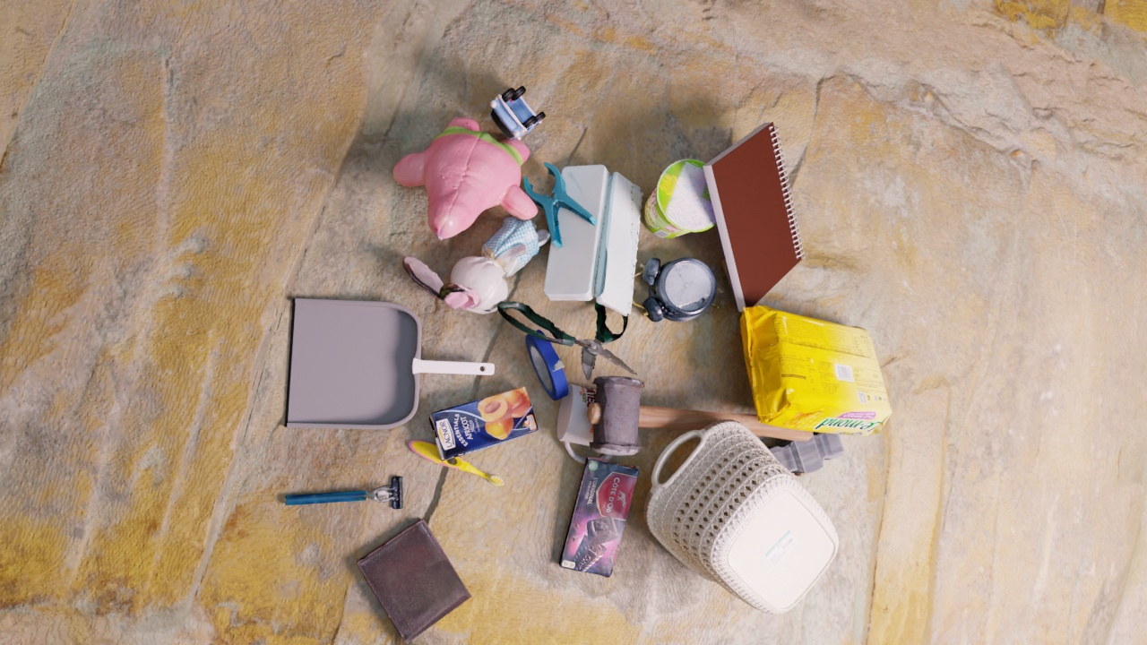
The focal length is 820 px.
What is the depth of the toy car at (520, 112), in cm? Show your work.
Edge pixels: (498, 94), (528, 132)
Real size across the view ≈ 6.3 cm
Size in the image = sqrt((528 - 498)^2 + (132 - 94)^2) = 48 px
Distance from the camera = focal length * real size / size in the image = 820 * 6.3 / 48 = 107.6 cm
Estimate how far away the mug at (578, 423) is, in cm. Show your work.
Edge pixels: (577, 384), (574, 460)
Real size across the view ≈ 10.0 cm
Size in the image = sqrt((577 - 574)^2 + (460 - 384)^2) = 76 px
Distance from the camera = focal length * real size / size in the image = 820 * 10.0 / 76 = 107.9 cm
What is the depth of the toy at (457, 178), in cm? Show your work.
Edge pixels: (393, 177), (522, 177)
Real size across the view ≈ 16.4 cm
Size in the image = 522 - 393 = 129 px
Distance from the camera = focal length * real size / size in the image = 820 * 16.4 / 129 = 104.2 cm
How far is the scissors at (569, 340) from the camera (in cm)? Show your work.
Edge pixels: (498, 304), (634, 374)
Real size across the view ≈ 19.7 cm
Size in the image = sqrt((634 - 498)^2 + (374 - 304)^2) = 153 px
Distance from the camera = focal length * real size / size in the image = 820 * 19.7 / 153 = 105.6 cm
